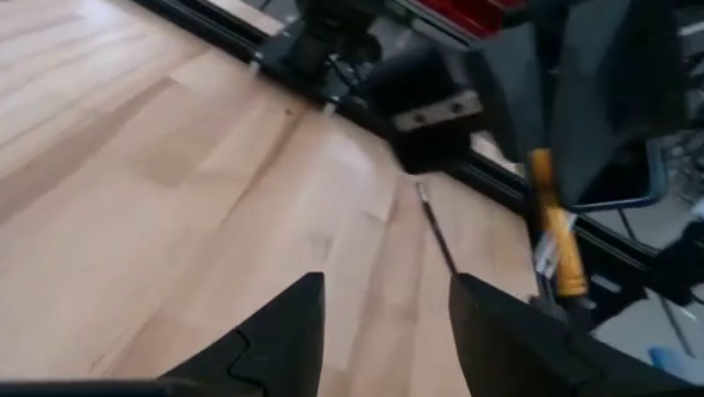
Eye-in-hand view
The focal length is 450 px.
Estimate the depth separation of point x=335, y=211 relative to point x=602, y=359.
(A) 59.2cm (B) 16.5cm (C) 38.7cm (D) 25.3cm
C
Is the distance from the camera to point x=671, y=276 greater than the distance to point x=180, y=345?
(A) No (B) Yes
B
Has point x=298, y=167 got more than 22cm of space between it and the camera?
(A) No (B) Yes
B
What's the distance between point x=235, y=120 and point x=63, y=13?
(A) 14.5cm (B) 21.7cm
B
